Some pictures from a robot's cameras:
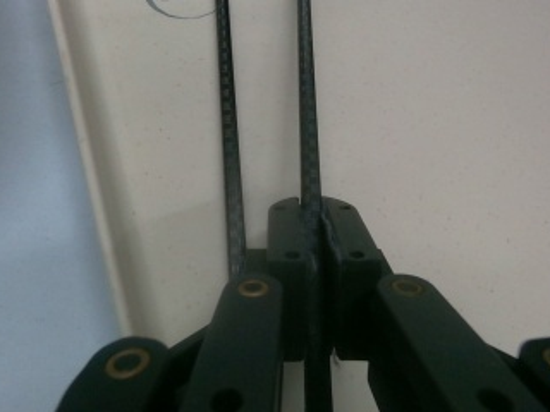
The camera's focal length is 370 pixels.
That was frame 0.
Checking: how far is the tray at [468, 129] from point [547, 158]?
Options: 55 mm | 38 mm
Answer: 38 mm
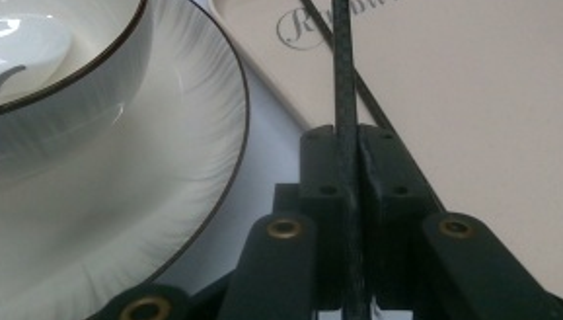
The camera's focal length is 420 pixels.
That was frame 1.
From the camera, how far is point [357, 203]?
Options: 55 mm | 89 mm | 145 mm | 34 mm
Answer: 89 mm
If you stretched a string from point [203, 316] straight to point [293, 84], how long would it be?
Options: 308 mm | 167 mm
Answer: 167 mm
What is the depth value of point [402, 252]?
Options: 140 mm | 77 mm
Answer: 77 mm
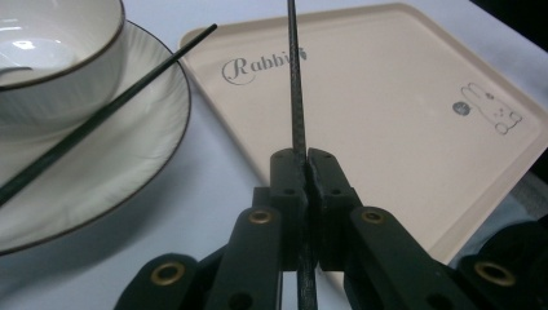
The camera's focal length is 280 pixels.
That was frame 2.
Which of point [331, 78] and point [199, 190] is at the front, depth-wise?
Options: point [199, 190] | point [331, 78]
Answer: point [199, 190]
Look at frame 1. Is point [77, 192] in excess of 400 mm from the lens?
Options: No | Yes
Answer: No
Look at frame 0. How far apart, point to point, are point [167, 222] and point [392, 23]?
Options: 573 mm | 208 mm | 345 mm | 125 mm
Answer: 125 mm
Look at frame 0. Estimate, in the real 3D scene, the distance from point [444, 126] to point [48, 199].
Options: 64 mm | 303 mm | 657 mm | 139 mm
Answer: 139 mm
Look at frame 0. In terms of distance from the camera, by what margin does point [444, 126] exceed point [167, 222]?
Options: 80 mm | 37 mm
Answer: 37 mm
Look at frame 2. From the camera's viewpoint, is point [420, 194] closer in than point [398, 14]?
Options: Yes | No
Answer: Yes
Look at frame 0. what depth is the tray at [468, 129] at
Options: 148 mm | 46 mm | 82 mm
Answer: 148 mm
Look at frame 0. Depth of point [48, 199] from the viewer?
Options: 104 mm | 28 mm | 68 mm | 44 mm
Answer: 104 mm
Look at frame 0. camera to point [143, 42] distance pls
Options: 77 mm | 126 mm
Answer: 126 mm
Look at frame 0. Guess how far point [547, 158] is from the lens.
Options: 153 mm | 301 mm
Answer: 153 mm
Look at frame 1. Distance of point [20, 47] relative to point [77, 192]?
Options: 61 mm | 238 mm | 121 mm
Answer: 61 mm
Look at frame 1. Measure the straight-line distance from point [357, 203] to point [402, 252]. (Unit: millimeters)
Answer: 16 mm
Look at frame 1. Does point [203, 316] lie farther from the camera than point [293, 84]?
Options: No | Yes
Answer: No
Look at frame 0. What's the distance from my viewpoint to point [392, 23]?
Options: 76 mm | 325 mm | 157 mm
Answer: 157 mm
